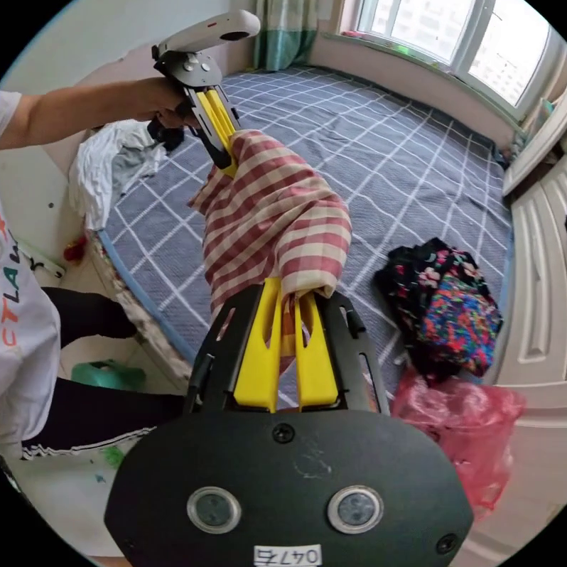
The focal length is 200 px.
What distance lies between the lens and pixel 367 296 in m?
0.485

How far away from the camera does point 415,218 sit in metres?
0.562

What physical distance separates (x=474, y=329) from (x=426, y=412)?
0.222 metres

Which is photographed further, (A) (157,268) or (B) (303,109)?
(B) (303,109)

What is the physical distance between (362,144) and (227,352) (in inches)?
37.33

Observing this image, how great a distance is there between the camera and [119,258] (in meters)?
0.542

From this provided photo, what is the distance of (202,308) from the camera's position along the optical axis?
491 mm

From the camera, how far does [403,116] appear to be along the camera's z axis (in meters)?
0.809

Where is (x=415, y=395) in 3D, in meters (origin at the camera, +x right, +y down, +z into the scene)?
(0.300, 0.263, 0.355)

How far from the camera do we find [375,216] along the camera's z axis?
0.565 meters

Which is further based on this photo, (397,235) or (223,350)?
(397,235)

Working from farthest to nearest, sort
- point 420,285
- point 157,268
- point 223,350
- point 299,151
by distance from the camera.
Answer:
point 299,151 → point 157,268 → point 420,285 → point 223,350

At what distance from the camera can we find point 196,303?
49.6cm

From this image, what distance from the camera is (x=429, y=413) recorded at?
0.311 metres

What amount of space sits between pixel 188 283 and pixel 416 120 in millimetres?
1506

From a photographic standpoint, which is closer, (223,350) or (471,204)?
(223,350)

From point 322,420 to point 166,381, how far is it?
45.41 inches

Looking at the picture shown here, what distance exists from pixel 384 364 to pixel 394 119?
4.129ft

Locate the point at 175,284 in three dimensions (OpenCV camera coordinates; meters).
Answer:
(-0.301, 0.004, 0.513)

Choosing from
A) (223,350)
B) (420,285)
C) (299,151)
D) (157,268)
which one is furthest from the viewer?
(299,151)

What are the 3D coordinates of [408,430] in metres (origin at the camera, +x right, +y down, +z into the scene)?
(0.035, 0.043, 0.041)

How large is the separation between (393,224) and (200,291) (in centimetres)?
60.5

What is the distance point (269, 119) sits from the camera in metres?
0.760
